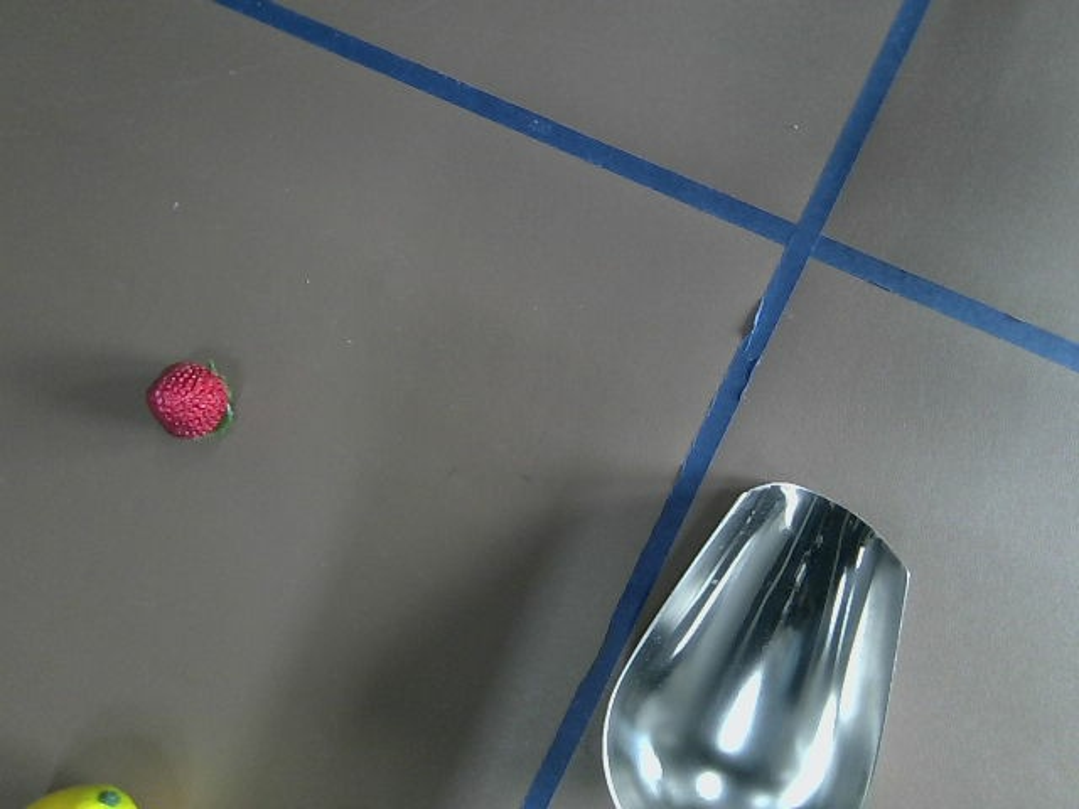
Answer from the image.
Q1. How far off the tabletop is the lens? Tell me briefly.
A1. The camera is 32.6 centimeters above the tabletop.

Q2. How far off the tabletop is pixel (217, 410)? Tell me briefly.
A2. Relative to the tabletop, the height of pixel (217, 410) is 1.6 centimeters.

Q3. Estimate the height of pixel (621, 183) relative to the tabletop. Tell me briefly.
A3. Relative to the tabletop, the height of pixel (621, 183) is 0.0 centimeters.

